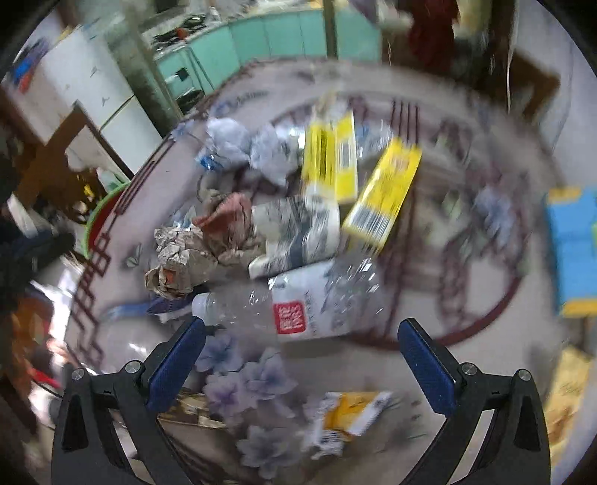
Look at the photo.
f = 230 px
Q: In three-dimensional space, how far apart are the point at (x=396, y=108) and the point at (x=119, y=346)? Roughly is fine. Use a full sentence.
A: The distance of the point at (x=396, y=108) from the point at (x=119, y=346) is about 59 centimeters.
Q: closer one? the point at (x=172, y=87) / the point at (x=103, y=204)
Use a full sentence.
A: In the depth comparison of the point at (x=172, y=87) and the point at (x=103, y=204), the closer one is the point at (x=103, y=204).
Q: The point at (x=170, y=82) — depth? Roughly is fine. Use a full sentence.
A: The image puts the point at (x=170, y=82) at a depth of 135 centimeters.
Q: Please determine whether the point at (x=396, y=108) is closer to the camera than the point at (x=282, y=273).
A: no
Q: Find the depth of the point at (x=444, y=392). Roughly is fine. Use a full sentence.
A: From where the picture was taken, the point at (x=444, y=392) is about 6 centimeters away.
